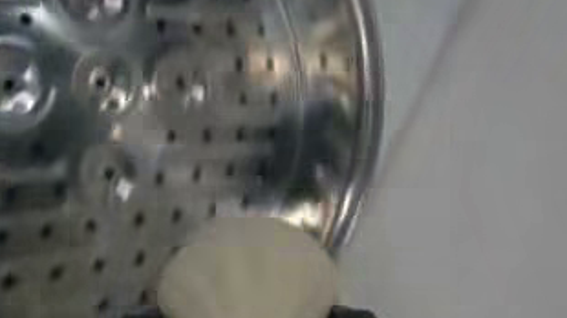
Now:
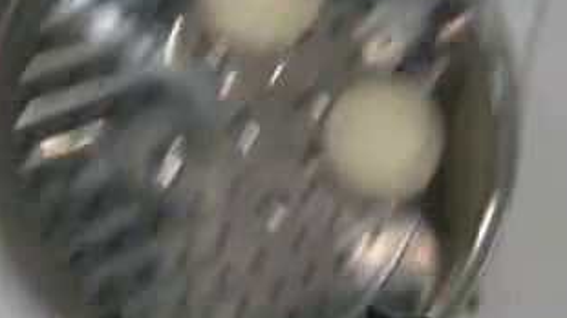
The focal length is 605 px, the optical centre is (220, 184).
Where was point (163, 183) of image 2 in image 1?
[7, 116]
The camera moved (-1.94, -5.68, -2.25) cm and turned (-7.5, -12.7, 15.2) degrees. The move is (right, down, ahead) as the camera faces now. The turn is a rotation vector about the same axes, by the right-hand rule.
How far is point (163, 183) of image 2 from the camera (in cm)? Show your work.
In image 1: (7, 116)
Lens distortion: small
Without the rotation = (7, 116) rotated by (7.5, 12.7, -15.2) degrees = (125, 80)
Disparity in y = 80 − 183 = -103 px
Pixels from centre = 80 − 184 = -104 px
Depth = (focal length × move down − pixels from centre × move ahead) ÷ disparity = (605 × (-5.68) − (-104) × (-2.25)) ÷ (-103) = (-3436.4 − 234) ÷ (-103) = -3670.4 ÷ (-103) = 35.6 cm
